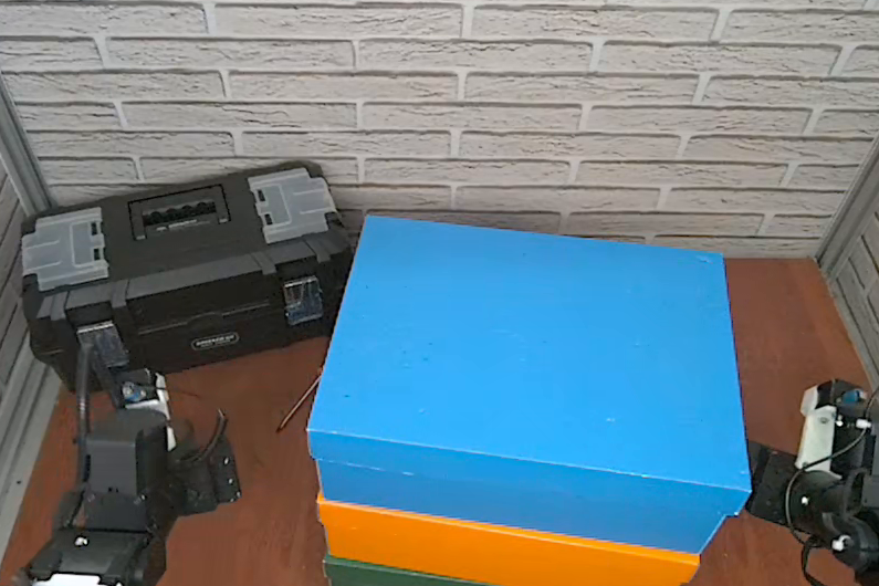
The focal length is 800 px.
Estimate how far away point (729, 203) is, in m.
1.201
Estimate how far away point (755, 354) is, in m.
1.125
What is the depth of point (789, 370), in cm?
110.6
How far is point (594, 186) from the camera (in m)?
1.177
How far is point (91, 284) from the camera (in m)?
0.958
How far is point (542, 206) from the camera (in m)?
1.205
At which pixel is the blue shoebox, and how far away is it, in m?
(432, 409), 0.633 m
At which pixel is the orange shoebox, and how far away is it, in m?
(534, 561), 0.682 m
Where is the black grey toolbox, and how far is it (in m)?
(274, 243), 1.002 m
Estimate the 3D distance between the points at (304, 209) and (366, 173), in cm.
16.2
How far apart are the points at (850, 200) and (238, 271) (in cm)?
87.8
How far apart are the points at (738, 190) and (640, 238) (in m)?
0.154
